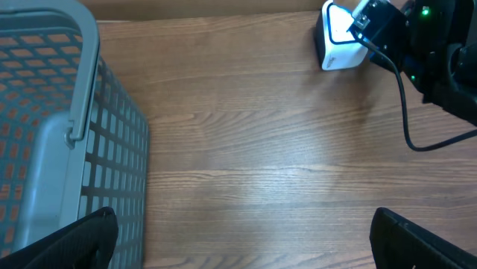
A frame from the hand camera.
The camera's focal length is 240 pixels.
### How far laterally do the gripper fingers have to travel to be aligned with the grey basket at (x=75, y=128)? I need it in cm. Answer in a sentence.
My estimate is 15.5 cm to the left.

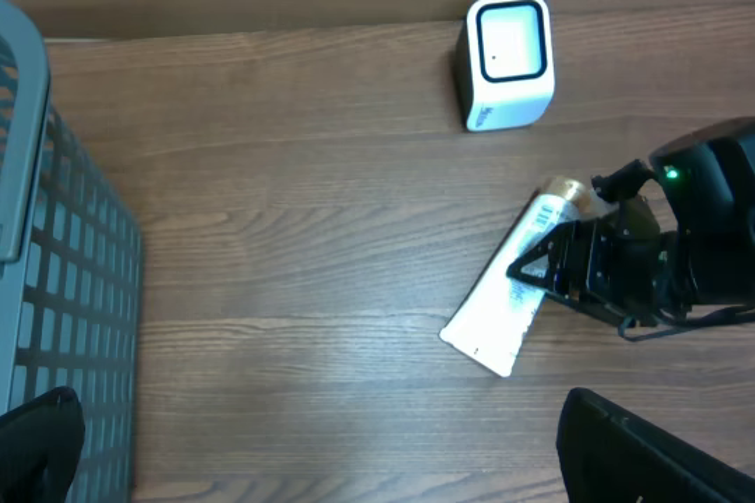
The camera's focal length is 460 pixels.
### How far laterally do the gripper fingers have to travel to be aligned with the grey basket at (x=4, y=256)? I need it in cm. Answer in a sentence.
My estimate is 15.4 cm to the left.

